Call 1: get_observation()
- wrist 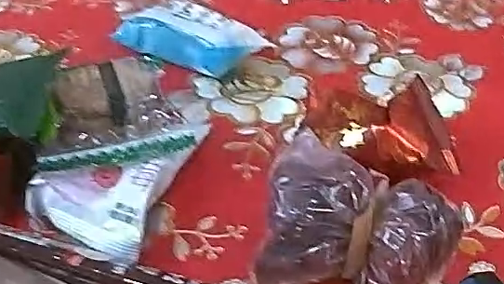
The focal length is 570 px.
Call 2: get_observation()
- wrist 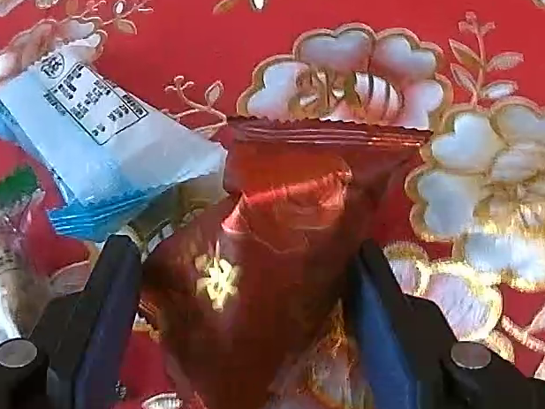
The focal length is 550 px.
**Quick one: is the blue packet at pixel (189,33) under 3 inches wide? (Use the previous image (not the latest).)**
Yes

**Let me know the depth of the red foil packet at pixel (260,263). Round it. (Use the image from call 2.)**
The depth is 4 inches.

